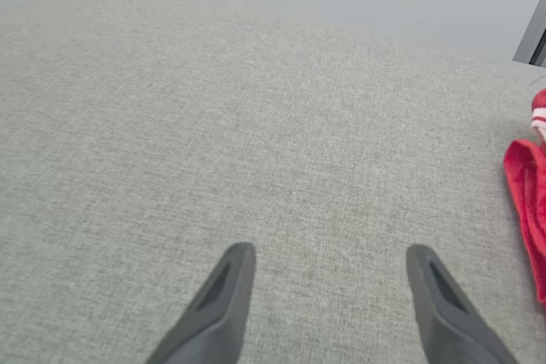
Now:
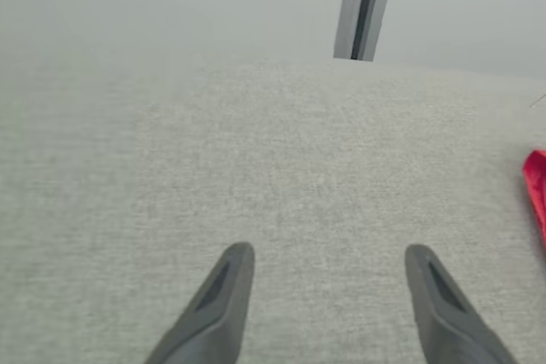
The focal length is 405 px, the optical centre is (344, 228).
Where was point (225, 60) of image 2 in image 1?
[457, 51]
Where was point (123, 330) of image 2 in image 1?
[438, 201]
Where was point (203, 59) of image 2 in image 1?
[440, 48]
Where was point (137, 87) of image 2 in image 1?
[402, 60]
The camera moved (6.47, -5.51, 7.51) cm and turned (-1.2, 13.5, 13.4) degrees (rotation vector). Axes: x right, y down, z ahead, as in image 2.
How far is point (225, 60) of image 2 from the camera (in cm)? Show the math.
Same point in image 1: (457, 51)
Lens distortion: small
Corrected for the turn = (457, 51) rotated by (1.2, -13.5, -13.4) degrees = (316, 35)
Disparity in x = 316 - 225 = 91 px
Pixels from centre = 316 - 344 = -28 px
Depth = (focal length * move right - pixels from centre * move ahead) / disparity = (405 * 6.47 - (-28) * 7.51) / 91 = (2620.35 - (-210.28)) / 91 = 2830.63 / 91 = 31.1 cm
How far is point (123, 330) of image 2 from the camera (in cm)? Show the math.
Same point in image 1: (438, 201)
Lens distortion: small
Corrected for the turn = (438, 201) rotated by (1.2, -13.5, -13.4) degrees = (332, 184)
Disparity in x = 332 - 123 = 209 px
Pixels from centre = 332 - 344 = -12 px
Depth = (focal length * move right - pixels from centre * move ahead) / disparity = (405 * 6.47 - (-12) * 7.51) / 209 = (2620.35 - (-90.12)) / 209 = 2710.47 / 209 = 13.0 cm
